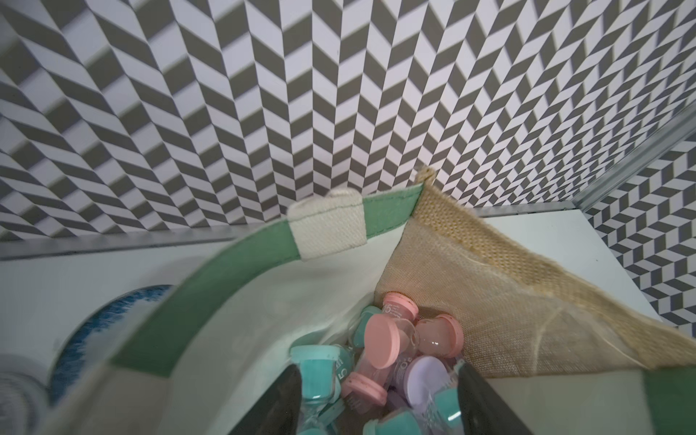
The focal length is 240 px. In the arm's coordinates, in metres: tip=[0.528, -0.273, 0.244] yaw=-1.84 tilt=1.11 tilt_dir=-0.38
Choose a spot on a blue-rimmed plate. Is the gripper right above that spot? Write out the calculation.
Blue-rimmed plate: at (94, 331)
Spot straight below the gripper: (327, 391)
Offset right in the image ≈ -0.227 m
Offset up in the image ≈ 0.048 m
Image right, in the arm's axes = (cos(yaw), sin(yaw)) = (cos(-1.84), sin(-1.84)) = (-0.266, -0.964)
Image up, in the arm's axes = (-sin(yaw), cos(yaw)) = (0.964, -0.266)
Move = offset right · image right + offset up · image up = -0.227 · (-0.266, -0.964) + 0.048 · (0.964, -0.266) = (0.107, 0.206) m
Target = tip + move = (0.528, -0.273) + (0.107, 0.206) = (0.635, -0.067) m
Distance to move = √(0.107² + 0.206²) = 0.232 m
Lined up (within 0.02 m)? 0.232 ≥ 0.02, so no
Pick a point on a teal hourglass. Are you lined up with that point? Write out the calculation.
Teal hourglass: at (318, 372)
Spot straight below the gripper: (327, 391)
Offset right in the image ≈ -0.009 m
Offset up in the image ≈ 0.012 m
Image right, in the arm's axes = (cos(yaw), sin(yaw)) = (cos(-1.84), sin(-1.84)) = (-0.266, -0.964)
Image up, in the arm's axes = (-sin(yaw), cos(yaw)) = (0.964, -0.266)
Move = offset right · image right + offset up · image up = -0.009 · (-0.266, -0.964) + 0.012 · (0.964, -0.266) = (0.014, 0.005) m
Target = tip + move = (0.528, -0.273) + (0.014, 0.005) = (0.542, -0.268) m
Distance to move = √(0.014² + 0.005²) = 0.015 m
Lined up (within 0.02 m)? 0.015 < 0.02, so yes
